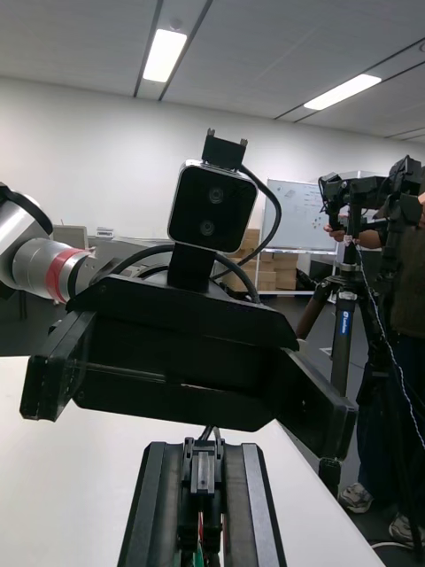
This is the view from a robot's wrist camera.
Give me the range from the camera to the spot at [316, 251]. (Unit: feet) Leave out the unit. 15.5
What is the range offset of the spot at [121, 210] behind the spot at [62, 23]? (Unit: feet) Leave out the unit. 5.0
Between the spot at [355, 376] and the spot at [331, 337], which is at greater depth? spot at [331, 337]
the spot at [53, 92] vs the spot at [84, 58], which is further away spot at [53, 92]
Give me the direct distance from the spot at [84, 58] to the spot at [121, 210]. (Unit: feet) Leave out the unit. 5.6
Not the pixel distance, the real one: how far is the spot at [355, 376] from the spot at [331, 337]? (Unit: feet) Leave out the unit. 3.7
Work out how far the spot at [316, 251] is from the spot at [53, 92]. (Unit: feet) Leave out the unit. 12.8
